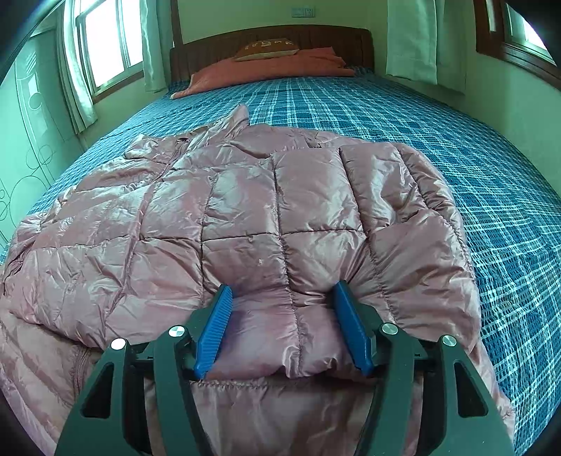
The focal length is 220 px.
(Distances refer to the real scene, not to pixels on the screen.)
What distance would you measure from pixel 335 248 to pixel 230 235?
5.9cm

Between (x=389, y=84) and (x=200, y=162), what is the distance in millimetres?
984

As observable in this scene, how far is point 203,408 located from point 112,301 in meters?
0.084

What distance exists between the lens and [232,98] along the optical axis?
0.564 metres

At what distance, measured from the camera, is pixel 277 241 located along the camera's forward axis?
11.7 centimetres

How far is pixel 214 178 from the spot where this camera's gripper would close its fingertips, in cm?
10.4

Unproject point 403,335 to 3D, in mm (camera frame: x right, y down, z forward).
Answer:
(42, 35, 62)

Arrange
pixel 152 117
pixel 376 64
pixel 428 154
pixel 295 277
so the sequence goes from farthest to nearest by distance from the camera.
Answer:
pixel 376 64 → pixel 152 117 → pixel 428 154 → pixel 295 277

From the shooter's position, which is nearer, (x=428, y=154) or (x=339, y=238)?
(x=339, y=238)

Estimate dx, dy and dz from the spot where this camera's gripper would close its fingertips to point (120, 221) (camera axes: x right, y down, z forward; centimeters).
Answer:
(-13.5, -4.8, 1.1)

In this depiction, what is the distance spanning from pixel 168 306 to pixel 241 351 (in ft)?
0.161

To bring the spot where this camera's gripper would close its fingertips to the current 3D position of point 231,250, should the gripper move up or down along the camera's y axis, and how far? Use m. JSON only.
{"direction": "up", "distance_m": 0.028}

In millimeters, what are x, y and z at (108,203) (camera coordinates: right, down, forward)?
(-180, -33, 165)

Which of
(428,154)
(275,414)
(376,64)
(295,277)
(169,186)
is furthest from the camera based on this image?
(376,64)

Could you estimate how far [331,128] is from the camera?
0.290 meters

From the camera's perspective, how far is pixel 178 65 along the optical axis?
1063mm

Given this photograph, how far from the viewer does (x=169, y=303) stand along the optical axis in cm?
10.3

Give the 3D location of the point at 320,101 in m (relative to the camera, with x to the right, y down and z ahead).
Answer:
(0.081, -0.302, 0.416)

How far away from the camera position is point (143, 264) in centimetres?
11.6

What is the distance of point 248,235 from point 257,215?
0.015 meters

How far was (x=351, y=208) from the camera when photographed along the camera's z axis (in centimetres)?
12.6

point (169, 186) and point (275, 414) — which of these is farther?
point (169, 186)

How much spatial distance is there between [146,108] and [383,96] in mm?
1176

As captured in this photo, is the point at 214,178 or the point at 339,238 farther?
the point at 214,178

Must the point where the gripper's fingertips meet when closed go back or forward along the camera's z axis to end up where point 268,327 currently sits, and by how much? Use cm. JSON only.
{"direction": "back", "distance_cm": 3.5}

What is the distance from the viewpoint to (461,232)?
0.098 metres

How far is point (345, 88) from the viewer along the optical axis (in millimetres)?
562
